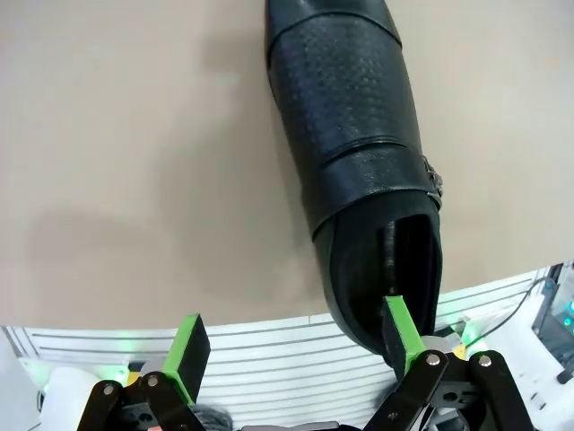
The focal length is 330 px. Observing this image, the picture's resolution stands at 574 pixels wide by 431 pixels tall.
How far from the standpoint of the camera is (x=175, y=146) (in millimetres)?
204

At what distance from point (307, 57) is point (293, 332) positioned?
0.405 meters

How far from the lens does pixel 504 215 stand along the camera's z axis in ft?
0.902

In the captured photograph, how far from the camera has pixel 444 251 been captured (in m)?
0.278

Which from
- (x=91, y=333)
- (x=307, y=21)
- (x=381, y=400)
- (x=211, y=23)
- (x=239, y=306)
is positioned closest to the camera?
(x=307, y=21)

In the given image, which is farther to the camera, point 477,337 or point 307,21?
point 477,337

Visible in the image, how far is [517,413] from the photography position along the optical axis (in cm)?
6.5

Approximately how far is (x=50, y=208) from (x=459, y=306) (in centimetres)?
59.8

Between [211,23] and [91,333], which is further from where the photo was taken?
[91,333]

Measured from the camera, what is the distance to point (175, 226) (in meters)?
0.227

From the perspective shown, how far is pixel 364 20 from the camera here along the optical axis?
150 millimetres

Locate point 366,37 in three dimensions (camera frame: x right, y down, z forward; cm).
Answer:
(4.1, -9.7, 15.0)

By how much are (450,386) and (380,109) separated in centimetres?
12.5

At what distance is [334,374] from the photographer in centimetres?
52.9

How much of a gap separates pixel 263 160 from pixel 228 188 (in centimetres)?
3.1

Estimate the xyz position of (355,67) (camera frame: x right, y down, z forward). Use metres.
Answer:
(0.034, -0.077, 0.150)

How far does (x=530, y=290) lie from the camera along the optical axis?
53.7 cm

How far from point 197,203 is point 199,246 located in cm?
3.4

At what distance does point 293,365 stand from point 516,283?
1.482 feet

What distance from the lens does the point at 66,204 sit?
0.673ft

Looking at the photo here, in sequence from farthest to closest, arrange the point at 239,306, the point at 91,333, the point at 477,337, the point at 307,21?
the point at 477,337, the point at 91,333, the point at 239,306, the point at 307,21

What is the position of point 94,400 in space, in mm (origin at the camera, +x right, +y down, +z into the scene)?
(-64, 59, 83)

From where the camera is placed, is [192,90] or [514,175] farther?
[514,175]
